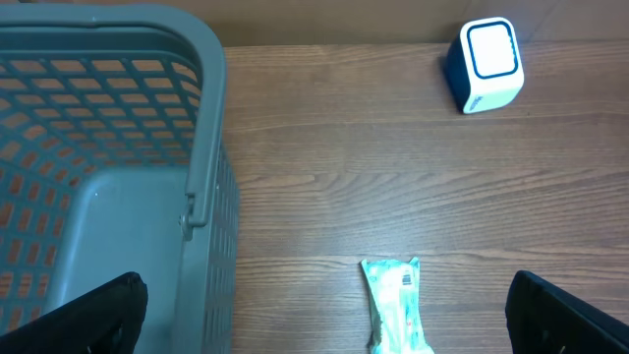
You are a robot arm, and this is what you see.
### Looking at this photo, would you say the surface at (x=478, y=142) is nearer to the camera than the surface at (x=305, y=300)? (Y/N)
N

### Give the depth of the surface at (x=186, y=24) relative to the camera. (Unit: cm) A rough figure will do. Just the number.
23

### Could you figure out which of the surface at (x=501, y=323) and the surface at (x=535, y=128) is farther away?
surface at (x=535, y=128)

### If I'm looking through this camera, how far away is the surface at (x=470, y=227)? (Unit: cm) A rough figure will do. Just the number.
47

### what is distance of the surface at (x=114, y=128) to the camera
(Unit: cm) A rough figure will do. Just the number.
38

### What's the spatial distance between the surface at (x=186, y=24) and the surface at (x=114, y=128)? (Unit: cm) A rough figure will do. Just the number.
21

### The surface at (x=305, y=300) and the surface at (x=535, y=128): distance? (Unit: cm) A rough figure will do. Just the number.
46

